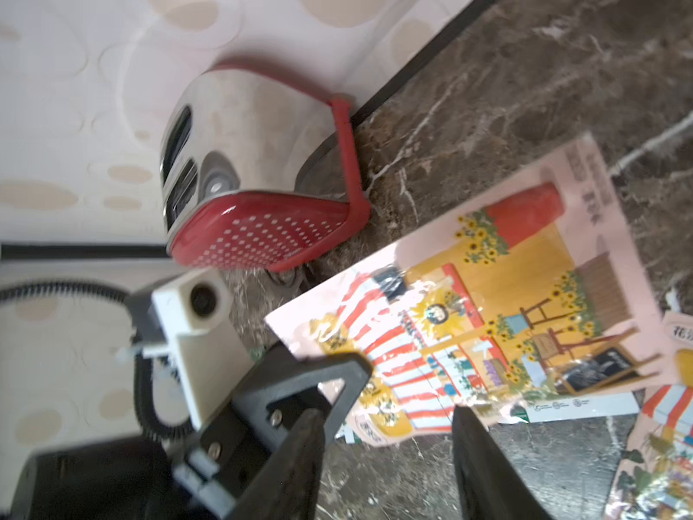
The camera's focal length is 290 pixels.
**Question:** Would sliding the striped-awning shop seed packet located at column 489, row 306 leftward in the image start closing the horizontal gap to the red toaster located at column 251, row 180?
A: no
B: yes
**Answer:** B

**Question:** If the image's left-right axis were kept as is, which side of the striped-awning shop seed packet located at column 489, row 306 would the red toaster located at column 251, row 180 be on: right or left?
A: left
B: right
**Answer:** A

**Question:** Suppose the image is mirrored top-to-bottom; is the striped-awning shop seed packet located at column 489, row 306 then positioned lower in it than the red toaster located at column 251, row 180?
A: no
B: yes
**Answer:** A

